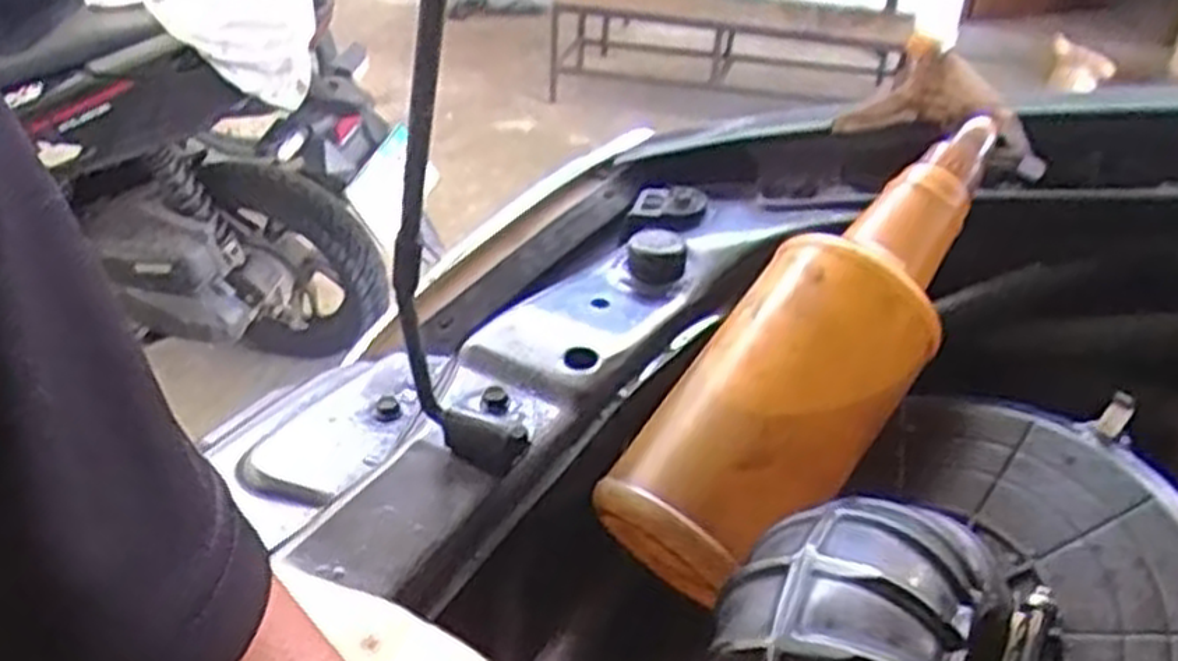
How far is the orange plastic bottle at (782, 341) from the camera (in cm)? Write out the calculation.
Endpoints: (995, 124), (652, 570)
True size ≈ 26.5 cm
Size in the image = √((995 − 652)² + (570 − 124)²) = 563 px
Focal length ≈ 1020 px
Distance = focal length × true size / size in the image = 1020 × 26.5 / 563 = 48.0 cm
